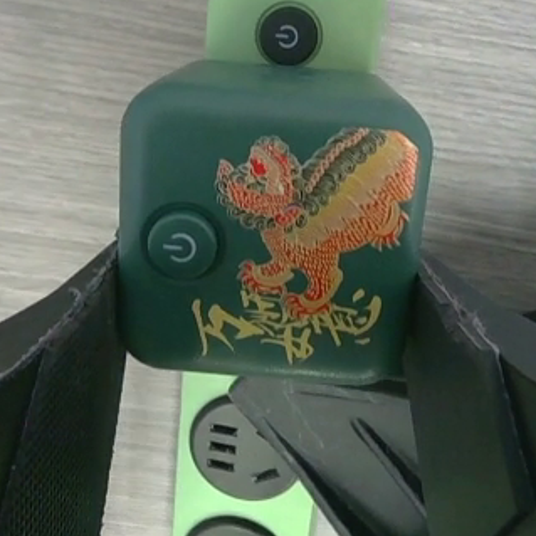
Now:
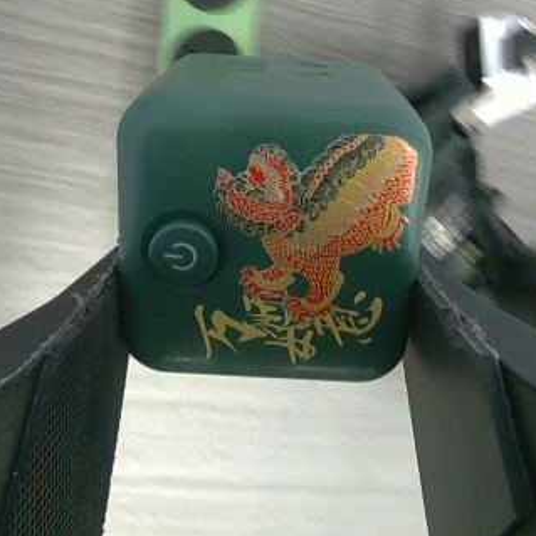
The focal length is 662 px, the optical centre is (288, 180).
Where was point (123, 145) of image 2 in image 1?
moved
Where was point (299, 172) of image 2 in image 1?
moved
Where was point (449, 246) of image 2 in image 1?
out of view
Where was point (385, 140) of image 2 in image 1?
moved
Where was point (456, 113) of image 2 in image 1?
out of view
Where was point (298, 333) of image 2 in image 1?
moved
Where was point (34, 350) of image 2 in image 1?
on the gripper
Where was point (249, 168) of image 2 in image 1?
moved
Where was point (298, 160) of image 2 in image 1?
moved
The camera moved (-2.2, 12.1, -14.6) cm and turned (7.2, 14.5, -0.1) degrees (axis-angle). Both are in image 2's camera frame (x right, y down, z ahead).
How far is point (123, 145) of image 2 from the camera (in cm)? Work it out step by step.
Same point in image 1: it moved, so can't triangulate
Depth ~ 11.6 cm
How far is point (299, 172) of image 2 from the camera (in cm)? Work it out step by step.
Same point in image 1: it moved, so can't triangulate
Depth ~ 11.7 cm
